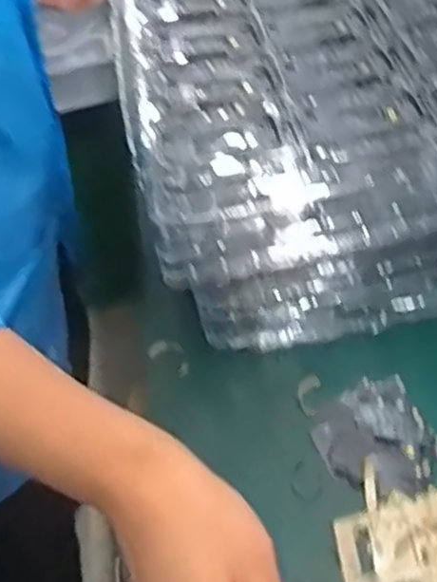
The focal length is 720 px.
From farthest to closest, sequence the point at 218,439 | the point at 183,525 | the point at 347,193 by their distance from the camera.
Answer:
the point at 218,439
the point at 347,193
the point at 183,525

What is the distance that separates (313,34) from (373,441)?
11.47 inches

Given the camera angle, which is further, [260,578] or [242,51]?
[242,51]

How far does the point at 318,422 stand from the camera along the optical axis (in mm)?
499

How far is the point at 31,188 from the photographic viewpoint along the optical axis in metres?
0.49

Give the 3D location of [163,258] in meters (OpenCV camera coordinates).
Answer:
(-0.032, -0.021, 0.446)

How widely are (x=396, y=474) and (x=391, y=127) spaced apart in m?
0.22

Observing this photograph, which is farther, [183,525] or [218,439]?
[218,439]

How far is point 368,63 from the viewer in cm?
49.1

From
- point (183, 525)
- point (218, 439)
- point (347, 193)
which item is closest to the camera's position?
point (183, 525)

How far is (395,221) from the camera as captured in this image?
0.45 m

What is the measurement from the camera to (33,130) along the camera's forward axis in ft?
1.50

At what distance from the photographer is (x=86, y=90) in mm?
892

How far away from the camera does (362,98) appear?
46.4 cm

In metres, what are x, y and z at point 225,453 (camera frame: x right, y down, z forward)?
(0.007, 0.107, 0.509)

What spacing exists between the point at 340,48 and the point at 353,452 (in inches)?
11.00

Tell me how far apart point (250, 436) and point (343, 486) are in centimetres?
7.2

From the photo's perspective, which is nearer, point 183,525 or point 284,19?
point 183,525

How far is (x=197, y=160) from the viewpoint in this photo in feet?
1.45

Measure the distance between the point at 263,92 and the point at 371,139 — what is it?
8.5 centimetres

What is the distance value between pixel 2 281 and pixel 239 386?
0.18 m

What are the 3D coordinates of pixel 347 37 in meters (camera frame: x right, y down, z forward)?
(0.095, -0.188, 0.512)

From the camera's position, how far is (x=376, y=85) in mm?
471
